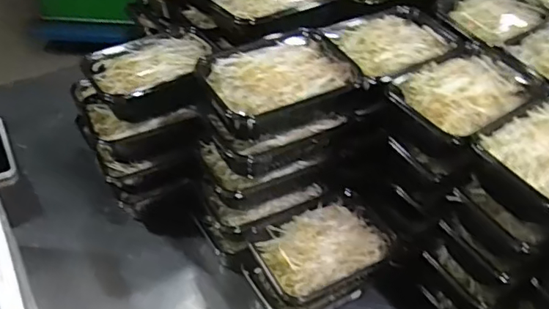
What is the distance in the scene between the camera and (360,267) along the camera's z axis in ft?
2.29

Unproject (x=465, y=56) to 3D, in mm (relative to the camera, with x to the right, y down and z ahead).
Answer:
(248, -128, 709)

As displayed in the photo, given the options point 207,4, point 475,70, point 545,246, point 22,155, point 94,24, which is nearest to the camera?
point 545,246

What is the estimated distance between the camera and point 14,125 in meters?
1.00

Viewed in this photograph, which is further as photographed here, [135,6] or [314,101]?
[135,6]

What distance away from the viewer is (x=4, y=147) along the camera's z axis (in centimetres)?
97.5

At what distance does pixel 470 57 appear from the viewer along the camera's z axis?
27.86 inches

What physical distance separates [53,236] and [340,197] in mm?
443

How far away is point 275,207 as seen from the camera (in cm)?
75.9

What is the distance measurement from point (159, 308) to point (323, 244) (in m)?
0.25

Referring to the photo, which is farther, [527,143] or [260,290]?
[260,290]

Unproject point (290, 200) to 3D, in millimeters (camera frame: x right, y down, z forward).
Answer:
(23, 64, 767)

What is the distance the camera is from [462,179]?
65.0 cm

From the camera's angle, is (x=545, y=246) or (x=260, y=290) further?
(x=260, y=290)

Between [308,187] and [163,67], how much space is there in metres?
0.26

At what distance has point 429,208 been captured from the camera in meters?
0.70

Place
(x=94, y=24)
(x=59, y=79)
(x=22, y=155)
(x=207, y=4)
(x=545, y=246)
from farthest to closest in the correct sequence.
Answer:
(x=94, y=24)
(x=59, y=79)
(x=22, y=155)
(x=207, y=4)
(x=545, y=246)

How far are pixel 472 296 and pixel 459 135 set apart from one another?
0.22m

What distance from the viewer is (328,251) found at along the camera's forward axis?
2.275 ft

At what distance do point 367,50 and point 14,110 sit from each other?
69.6cm

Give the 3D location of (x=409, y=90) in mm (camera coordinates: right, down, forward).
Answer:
(164, -78, 663)

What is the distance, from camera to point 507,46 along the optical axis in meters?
0.75

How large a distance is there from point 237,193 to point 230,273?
16.2 centimetres
